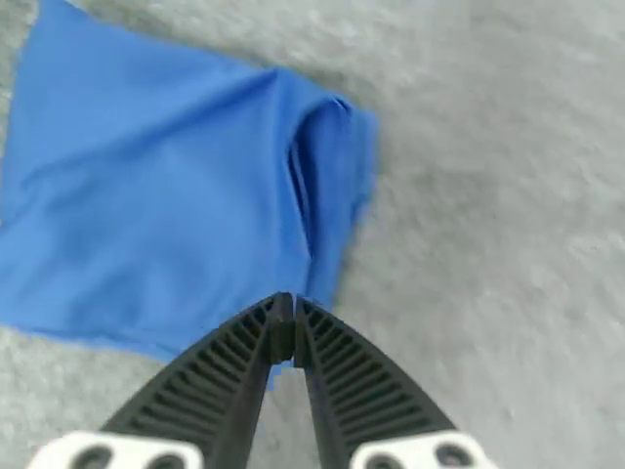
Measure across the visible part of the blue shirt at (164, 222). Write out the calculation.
Real span ≈ 16.3 cm
Endpoints: (125, 348), (217, 54)
Apparent span = sqrt((217 - 125)^2 + (348 - 54)^2) = 308 px
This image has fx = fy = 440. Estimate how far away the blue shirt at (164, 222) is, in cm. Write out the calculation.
Distance = focal length * real span / apparent span = 440 * 16.3 / 308 = 23.3 cm
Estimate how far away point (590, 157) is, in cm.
27.0
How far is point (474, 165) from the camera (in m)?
0.261
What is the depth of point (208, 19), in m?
0.234
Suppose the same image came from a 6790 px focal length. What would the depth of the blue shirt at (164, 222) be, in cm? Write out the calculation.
Distance = focal length * real span / apparent span = 6790 * 16.3 / 308 = 359.3 cm
